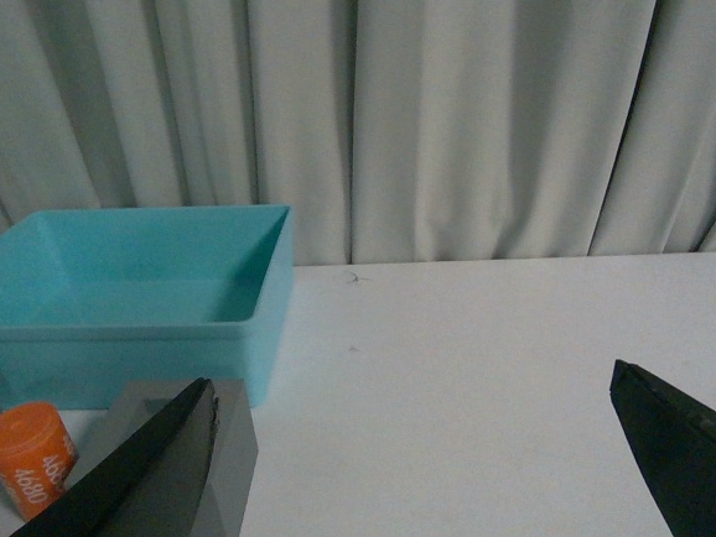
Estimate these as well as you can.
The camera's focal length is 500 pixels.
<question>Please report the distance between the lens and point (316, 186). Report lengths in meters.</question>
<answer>Approx. 0.60 m</answer>
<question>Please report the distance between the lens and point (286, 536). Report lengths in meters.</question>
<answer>Approx. 0.35 m</answer>
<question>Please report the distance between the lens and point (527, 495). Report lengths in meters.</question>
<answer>Approx. 0.37 m</answer>
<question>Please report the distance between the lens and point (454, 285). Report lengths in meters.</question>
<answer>Approx. 0.63 m</answer>
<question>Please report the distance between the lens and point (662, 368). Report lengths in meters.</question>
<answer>Approx. 0.49 m</answer>
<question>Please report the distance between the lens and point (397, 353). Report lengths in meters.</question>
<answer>Approx. 0.52 m</answer>
